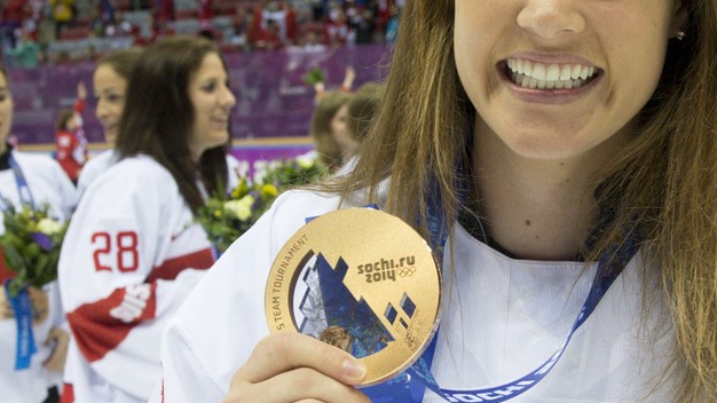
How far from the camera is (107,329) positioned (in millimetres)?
3465

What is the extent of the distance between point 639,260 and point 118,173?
2.39m

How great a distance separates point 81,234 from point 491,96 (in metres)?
2.42

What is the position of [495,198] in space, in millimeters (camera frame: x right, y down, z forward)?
(141, -3, 1388)

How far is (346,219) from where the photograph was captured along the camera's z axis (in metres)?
1.16

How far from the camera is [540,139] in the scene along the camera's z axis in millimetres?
1259

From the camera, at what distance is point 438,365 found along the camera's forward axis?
1.30 meters

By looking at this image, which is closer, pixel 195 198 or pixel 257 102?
pixel 195 198

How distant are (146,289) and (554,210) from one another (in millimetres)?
2239

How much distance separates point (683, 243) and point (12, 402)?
2892 mm

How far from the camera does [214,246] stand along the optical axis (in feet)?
12.0

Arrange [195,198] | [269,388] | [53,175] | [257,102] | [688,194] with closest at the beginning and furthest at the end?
[269,388], [688,194], [195,198], [53,175], [257,102]

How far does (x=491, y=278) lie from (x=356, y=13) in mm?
18170

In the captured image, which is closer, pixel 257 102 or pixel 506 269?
pixel 506 269

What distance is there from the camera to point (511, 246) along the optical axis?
1.37 meters

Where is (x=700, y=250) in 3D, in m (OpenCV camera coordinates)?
(0.32, 0.05, 1.28)

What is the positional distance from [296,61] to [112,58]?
1031 cm

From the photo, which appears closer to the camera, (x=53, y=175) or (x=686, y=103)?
(x=686, y=103)

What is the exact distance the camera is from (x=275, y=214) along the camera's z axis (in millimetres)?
1392

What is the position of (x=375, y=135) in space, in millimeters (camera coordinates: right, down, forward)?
(18, -69, 1427)

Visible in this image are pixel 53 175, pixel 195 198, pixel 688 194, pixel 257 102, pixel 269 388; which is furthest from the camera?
pixel 257 102

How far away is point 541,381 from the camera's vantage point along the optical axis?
126 cm

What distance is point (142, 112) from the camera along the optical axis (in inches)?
145
